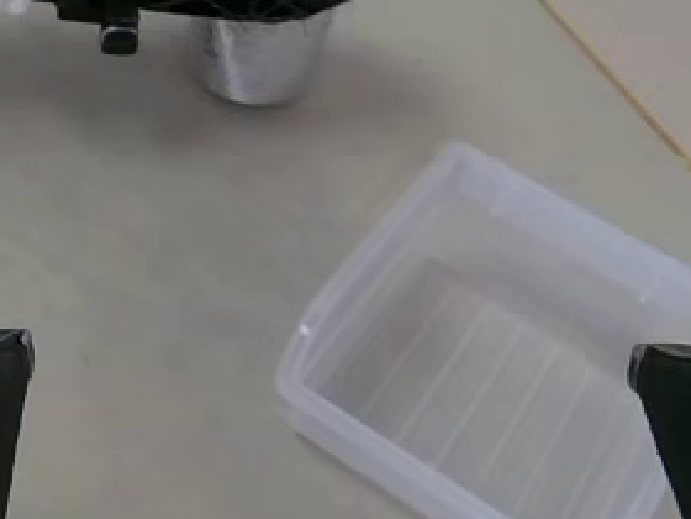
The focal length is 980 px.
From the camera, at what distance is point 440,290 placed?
13.62 inches

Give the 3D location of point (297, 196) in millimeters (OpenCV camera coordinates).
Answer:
(-19, -23, 359)

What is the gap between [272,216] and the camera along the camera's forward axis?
35.0cm

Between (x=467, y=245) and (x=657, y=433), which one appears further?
(x=467, y=245)

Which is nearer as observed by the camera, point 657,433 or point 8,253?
point 657,433

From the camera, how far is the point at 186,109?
1.231 ft

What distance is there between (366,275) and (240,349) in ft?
0.16

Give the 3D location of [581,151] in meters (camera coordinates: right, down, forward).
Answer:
(0.096, -0.044, 0.415)

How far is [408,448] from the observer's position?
0.30 metres

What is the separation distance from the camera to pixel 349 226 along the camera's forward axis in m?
0.36

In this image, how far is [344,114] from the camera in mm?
393

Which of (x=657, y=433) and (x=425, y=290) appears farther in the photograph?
(x=425, y=290)

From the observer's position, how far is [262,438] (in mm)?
290

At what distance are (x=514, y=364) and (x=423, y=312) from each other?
35 mm

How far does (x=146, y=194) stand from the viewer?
13.48 inches

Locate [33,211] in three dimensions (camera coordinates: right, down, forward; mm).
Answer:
(-107, -16, 324)

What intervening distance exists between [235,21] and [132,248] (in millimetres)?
85

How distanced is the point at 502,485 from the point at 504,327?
0.204ft

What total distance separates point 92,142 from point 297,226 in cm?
8.1

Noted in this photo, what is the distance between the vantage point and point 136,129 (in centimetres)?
36.2

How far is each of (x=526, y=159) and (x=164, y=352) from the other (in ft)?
0.58
